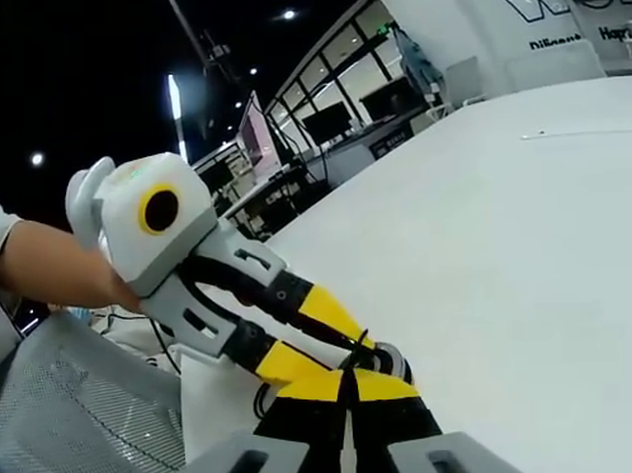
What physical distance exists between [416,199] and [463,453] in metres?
0.34

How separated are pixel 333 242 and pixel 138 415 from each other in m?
0.34

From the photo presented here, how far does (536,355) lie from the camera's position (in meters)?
0.09

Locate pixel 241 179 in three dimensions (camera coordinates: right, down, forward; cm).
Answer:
(-120.4, -92.0, 416.3)

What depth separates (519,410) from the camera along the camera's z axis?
0.07m

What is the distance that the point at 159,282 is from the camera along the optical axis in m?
0.14

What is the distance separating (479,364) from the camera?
109 mm

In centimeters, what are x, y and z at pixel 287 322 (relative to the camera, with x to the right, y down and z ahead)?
(-1.8, 5.3, 15.8)

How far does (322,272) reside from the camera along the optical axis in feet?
1.04

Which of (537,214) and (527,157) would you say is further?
(527,157)

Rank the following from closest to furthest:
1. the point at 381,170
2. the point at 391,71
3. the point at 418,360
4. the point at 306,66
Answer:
the point at 418,360 → the point at 381,170 → the point at 391,71 → the point at 306,66

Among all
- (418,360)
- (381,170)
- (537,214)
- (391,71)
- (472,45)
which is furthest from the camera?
(391,71)

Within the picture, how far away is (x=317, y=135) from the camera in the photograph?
2579 mm

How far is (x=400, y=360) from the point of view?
12.8 centimetres

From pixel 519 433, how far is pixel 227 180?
3.69 m

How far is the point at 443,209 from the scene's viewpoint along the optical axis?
0.28 meters

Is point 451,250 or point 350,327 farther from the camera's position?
point 451,250

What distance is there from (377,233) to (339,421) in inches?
10.71

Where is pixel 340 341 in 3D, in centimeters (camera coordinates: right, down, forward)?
(1.3, 5.9, 14.3)

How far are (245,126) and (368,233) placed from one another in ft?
2.21

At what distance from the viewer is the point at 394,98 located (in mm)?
2281

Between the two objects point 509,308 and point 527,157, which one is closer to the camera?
point 509,308

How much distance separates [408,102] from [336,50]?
83.54 inches
